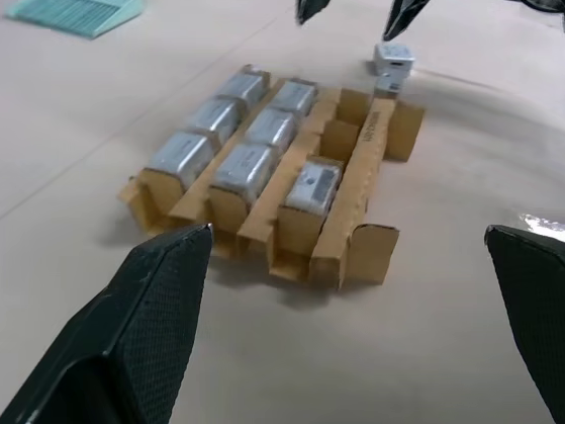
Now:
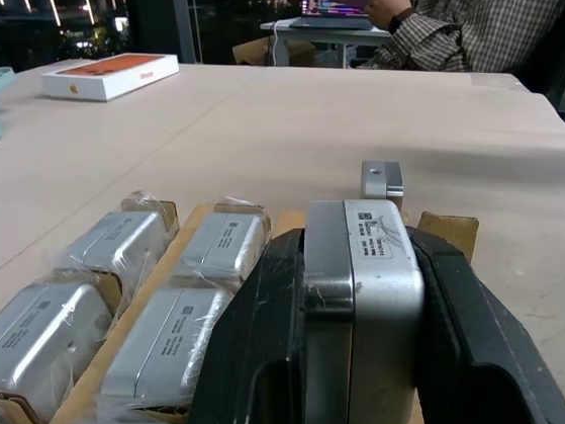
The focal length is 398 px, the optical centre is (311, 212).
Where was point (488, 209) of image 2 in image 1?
[460, 113]
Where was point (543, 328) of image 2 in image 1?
[451, 173]
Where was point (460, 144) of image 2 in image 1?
[470, 67]
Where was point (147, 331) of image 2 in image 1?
[260, 122]
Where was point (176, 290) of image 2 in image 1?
[272, 111]
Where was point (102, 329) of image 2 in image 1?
[237, 123]
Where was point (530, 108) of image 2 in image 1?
[550, 46]
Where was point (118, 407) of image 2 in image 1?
[252, 141]
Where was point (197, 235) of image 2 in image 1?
[282, 90]
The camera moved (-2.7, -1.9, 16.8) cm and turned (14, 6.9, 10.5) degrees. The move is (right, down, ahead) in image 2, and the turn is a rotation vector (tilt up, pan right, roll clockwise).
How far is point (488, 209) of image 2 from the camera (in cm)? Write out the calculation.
Same point in image 1: (460, 113)
Lens distortion: small
Corrected for the turn = (460, 113) rotated by (-14, -6.9, -10.5) degrees = (393, 194)
Shift in x = 393 − 488 = -95 px
Pixels from centre = 393 − 311 = 82 px
Depth = (focal length × move right − pixels from centre × move ahead) ÷ shift = (398 × (-2.7) − 82 × 16.8) ÷ (-95) = (-1074.6 − 1377.6) ÷ (-95) = -2452.2 ÷ (-95) = 25.8 cm
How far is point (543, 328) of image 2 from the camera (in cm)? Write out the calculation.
Same point in image 1: (451, 173)
Lens distortion: small
Corrected for the turn = (451, 173) rotated by (-14, -6.9, -10.5) degrees = (399, 250)
Shift in x = 399 − 543 = -144 px
Pixels from centre = 399 − 311 = 88 px
Depth = (focal length × move right − pixels from centre × move ahead) ÷ shift = (398 × (-2.7) − 88 × 16.8) ÷ (-144) = (-1074.6 − 1478.4) ÷ (-144) = -2553 ÷ (-144) = 17.7 cm
